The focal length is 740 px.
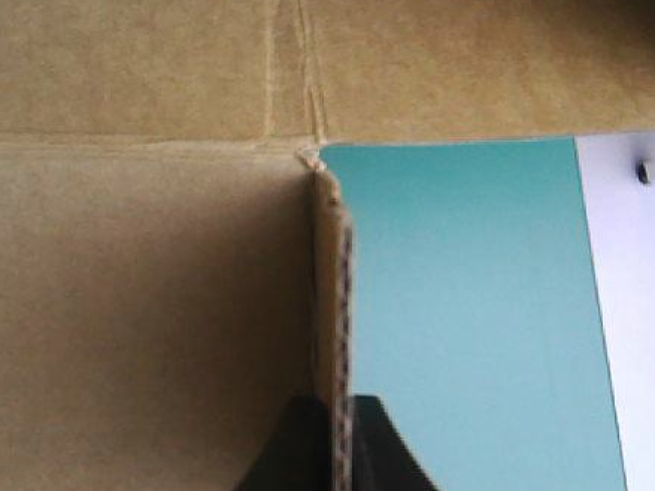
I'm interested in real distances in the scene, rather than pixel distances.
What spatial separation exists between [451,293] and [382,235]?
5.7cm

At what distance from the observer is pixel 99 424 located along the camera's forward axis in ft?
0.49

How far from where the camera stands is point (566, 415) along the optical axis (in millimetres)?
463

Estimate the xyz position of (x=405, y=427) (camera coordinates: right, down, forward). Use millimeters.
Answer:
(42, 98, 394)

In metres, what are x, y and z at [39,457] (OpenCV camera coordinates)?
(-0.057, 0.042, 0.147)

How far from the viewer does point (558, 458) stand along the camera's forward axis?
17.88 inches

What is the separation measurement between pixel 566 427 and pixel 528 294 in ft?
0.28

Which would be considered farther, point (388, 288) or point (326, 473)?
point (388, 288)

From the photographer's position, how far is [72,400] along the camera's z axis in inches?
5.81

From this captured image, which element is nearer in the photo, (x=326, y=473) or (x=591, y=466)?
(x=326, y=473)

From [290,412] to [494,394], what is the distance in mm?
344

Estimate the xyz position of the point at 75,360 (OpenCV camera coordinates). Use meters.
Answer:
(-0.050, 0.023, 0.148)

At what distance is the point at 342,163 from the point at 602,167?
1.690 ft

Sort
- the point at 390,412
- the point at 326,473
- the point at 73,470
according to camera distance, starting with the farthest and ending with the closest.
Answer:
the point at 390,412
the point at 73,470
the point at 326,473

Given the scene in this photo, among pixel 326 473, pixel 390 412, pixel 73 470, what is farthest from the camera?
pixel 390 412

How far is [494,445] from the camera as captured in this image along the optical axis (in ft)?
1.40

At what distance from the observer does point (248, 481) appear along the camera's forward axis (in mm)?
90

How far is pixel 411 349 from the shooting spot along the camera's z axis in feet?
1.32

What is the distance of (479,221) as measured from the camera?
44.6 cm

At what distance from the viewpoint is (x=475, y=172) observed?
450 millimetres

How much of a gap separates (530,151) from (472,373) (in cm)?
15.3

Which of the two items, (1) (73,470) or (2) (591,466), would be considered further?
(2) (591,466)
